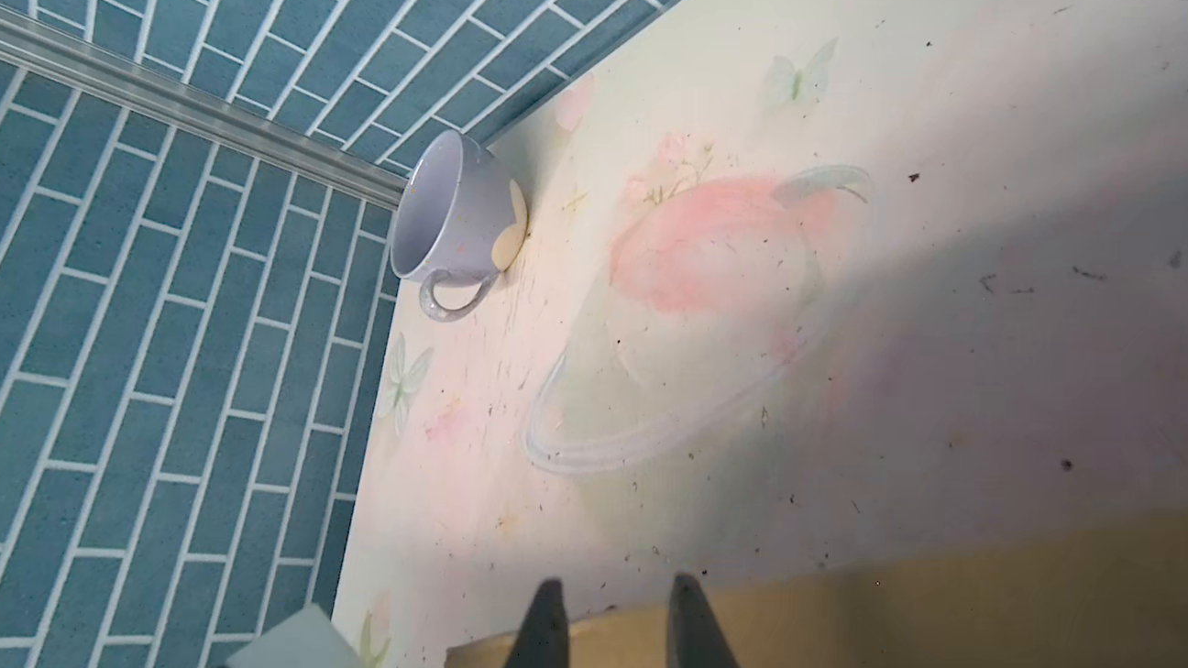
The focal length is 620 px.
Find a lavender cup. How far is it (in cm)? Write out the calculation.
Location: (461, 222)
Opposite edges: (418, 285), (499, 160)
Apparent size = √((499 - 418)² + (285 - 160)²) = 149 px
Actual size ≈ 11.2 cm
Distance from the camera = focal length · actual size / apparent size = 620 · 11.2 / 149 = 46.6 cm
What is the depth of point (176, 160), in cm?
66.1
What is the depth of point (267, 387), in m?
0.667
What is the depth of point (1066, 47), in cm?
24.0
